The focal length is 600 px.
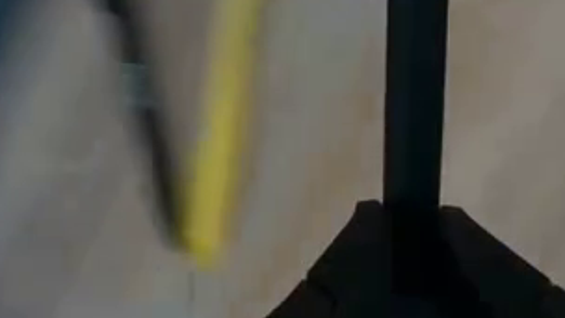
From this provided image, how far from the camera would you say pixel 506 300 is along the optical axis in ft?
0.22

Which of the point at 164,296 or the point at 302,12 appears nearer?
the point at 302,12

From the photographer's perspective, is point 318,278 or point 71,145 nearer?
point 318,278

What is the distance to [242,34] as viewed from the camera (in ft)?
0.80

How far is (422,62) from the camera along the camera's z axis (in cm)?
9.2

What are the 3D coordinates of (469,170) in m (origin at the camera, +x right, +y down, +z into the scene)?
(0.078, 0.005, 0.244)

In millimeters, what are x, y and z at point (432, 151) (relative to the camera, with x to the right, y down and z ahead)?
(25, -1, 97)

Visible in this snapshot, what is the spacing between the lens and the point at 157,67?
0.25m

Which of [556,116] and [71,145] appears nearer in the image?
[556,116]

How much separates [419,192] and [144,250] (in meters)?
0.19

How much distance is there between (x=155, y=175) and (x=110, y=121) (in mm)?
29

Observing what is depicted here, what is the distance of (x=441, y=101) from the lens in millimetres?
96

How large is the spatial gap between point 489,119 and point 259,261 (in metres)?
0.11

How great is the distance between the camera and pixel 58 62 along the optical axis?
25.9 cm

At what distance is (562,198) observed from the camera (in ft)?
0.79

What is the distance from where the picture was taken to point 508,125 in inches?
9.36

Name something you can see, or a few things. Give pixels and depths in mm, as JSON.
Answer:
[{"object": "black pencil", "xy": [415, 58], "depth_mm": 92}]
